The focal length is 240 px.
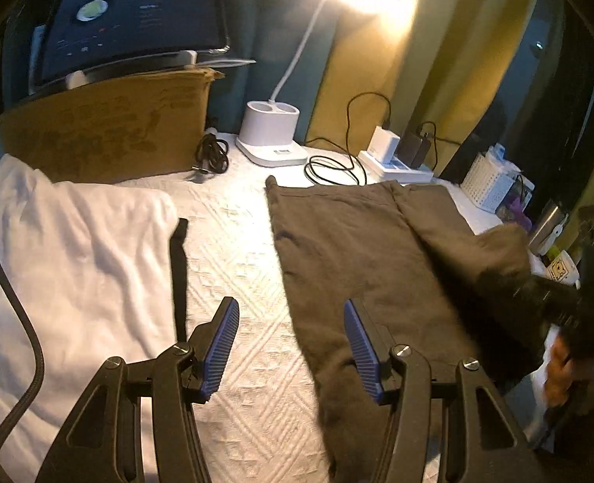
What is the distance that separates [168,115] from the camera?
8.07 inches

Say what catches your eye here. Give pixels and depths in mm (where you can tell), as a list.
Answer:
- brown garment [352, 249]: 234 mm
- black strap [180, 273]: 172 mm
- white crumpled cloth [77, 257]

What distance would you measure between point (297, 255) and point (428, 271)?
0.156m

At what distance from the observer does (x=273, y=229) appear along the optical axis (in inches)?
9.41

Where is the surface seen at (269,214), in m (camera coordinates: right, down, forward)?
(-0.030, -0.029, 0.257)

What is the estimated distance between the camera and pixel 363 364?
8.2 cm

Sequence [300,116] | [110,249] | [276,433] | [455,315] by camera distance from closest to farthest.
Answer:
[276,433]
[110,249]
[455,315]
[300,116]

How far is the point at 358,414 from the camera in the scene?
0.122 m

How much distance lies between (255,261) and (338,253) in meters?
0.078

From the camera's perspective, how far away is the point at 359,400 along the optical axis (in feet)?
0.425

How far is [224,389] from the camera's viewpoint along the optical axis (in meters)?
0.129

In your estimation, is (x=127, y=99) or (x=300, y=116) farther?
(x=300, y=116)

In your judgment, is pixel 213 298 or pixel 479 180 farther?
pixel 479 180

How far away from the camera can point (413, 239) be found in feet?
0.926

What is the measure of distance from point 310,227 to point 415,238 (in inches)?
5.73

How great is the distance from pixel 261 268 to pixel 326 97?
12.34 inches

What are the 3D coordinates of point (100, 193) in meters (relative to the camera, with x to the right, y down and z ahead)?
(-0.173, -0.042, 0.155)

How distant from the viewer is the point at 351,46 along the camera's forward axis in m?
0.270
